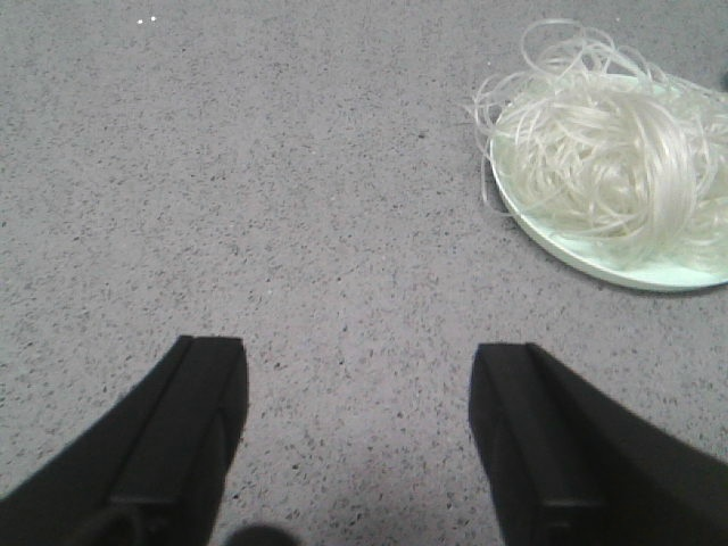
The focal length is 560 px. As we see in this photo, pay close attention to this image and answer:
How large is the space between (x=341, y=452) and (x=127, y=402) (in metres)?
0.20

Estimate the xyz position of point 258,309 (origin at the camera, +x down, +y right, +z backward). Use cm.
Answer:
(3.5, -6.0, -31.4)

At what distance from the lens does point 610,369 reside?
296mm

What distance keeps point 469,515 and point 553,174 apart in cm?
18.6

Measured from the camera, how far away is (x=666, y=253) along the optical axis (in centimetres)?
31.6

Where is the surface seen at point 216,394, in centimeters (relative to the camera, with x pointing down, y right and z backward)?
(2.4, -2.5, -9.3)

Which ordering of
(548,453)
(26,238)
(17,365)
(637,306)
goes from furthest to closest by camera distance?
(26,238)
(637,306)
(17,365)
(548,453)

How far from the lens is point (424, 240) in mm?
346

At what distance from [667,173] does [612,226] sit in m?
0.04

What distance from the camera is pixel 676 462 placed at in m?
0.07

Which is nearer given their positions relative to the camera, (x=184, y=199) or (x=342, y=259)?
(x=342, y=259)

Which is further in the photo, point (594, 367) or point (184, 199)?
point (184, 199)

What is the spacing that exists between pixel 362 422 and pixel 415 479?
0.119ft

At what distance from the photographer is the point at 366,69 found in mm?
451

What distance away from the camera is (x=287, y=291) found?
0.32 metres

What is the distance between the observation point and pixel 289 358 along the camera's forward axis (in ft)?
0.97

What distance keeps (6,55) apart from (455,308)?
41.6cm

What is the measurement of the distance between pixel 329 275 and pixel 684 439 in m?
0.20

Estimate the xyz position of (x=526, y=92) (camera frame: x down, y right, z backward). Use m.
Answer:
(-0.096, 0.100, -0.349)

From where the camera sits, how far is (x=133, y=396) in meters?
0.09

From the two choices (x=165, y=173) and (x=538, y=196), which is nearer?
(x=538, y=196)

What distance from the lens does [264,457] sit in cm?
26.6

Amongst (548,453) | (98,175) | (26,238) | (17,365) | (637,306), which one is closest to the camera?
(548,453)
